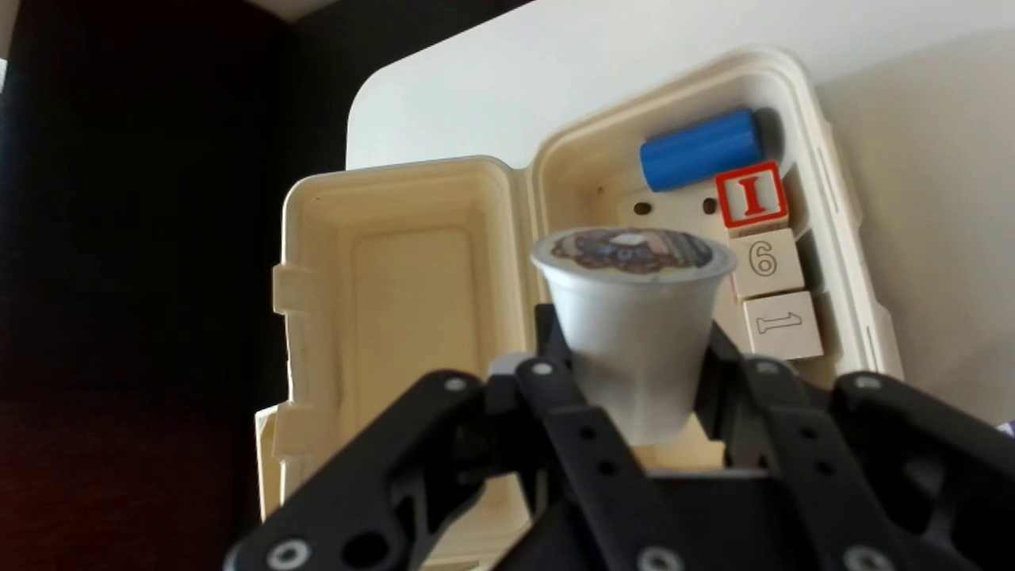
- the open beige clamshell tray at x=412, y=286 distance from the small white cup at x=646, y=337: 25.8 cm.
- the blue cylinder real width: 3.0 cm.
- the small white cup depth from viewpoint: 13.2 cm.
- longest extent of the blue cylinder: 6.3 cm.
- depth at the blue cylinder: 31.3 cm.
